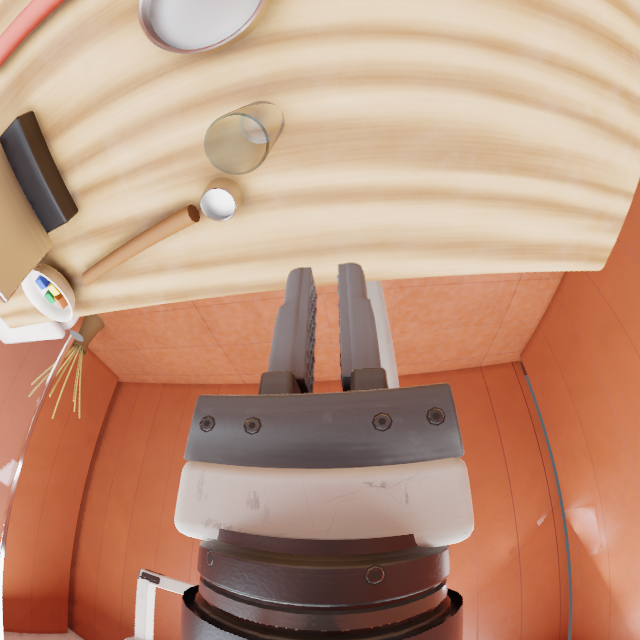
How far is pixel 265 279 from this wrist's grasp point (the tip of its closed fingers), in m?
0.18

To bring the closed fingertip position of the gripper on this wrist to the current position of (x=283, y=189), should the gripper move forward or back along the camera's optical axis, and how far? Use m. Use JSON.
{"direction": "forward", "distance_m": 0.091}

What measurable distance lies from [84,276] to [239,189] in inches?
9.04

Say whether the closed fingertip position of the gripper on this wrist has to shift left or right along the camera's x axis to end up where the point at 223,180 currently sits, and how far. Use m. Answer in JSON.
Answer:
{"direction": "left", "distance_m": 0.080}

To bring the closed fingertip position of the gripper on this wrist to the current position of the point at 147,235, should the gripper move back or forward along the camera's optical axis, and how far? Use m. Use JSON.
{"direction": "forward", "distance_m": 0.102}

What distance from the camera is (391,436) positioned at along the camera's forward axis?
61 mm

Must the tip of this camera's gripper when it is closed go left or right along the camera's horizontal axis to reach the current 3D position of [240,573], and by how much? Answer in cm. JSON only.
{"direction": "left", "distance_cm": 1.7}

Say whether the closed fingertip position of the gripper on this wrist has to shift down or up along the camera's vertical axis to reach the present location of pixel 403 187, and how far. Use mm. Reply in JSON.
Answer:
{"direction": "up", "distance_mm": 90}

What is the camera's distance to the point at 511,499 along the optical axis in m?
1.24

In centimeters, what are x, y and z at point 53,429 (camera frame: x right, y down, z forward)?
(-192.8, 79.2, 136.3)

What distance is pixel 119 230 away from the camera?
241mm

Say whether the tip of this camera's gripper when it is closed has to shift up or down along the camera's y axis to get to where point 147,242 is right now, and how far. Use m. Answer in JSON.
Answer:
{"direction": "up", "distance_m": 0.055}

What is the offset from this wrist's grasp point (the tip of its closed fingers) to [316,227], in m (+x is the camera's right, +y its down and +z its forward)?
(-0.006, -0.063, 0.118)

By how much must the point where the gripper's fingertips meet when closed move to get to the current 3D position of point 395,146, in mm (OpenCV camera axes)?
(54, -113, 59)

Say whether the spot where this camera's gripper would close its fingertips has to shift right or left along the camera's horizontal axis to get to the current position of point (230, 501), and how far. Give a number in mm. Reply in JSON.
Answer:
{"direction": "left", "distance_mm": 23}

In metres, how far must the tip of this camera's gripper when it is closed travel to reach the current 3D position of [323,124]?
0.13

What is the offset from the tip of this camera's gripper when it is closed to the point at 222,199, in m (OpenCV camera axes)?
(-0.083, -0.081, 0.087)

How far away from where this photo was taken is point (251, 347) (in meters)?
1.75

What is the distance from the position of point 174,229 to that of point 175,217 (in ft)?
0.04
